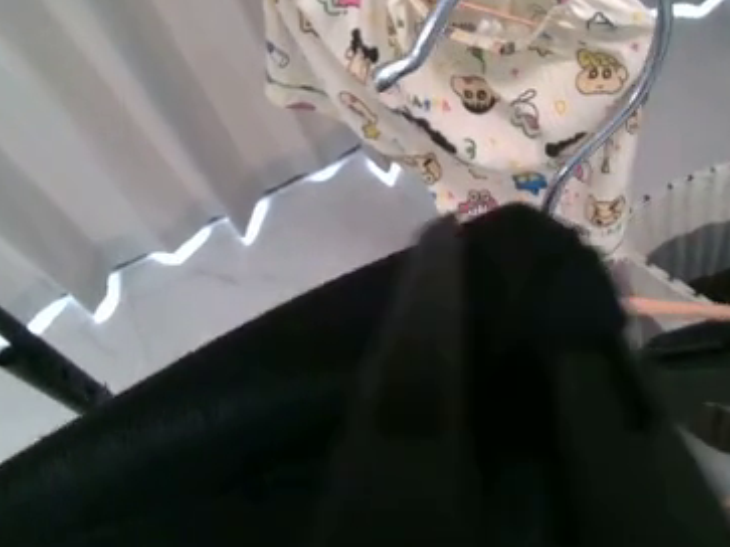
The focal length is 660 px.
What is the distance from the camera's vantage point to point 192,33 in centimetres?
122.2

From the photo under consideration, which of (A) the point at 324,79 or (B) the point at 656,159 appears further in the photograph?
(B) the point at 656,159

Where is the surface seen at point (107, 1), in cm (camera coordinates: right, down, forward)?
(-42.8, -45.7, 112.1)

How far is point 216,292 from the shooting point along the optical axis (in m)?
1.607

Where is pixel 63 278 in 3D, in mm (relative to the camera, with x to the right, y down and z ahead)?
(-671, 9, 1540)

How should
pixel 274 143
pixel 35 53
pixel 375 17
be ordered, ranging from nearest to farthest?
1. pixel 375 17
2. pixel 35 53
3. pixel 274 143

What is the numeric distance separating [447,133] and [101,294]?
1.216 meters

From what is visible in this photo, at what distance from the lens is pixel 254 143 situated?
4.844ft

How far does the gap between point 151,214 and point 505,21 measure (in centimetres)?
112.4

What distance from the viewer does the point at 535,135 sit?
620mm

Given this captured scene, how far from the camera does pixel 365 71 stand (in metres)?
0.674

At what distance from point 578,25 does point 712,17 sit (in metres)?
1.526

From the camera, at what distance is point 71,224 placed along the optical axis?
144.0 centimetres

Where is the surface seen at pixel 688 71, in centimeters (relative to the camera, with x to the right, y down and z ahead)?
(86.3, -54.1, 165.7)

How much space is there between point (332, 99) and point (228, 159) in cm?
77.3

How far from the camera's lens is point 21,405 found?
5.138 feet

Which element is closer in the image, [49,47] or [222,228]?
[49,47]

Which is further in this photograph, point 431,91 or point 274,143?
point 274,143

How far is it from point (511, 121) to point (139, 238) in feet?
3.735

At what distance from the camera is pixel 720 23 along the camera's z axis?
1.709 m

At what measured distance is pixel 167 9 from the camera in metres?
1.170

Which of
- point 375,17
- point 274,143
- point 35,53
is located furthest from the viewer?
point 274,143

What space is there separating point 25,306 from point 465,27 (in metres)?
1.318
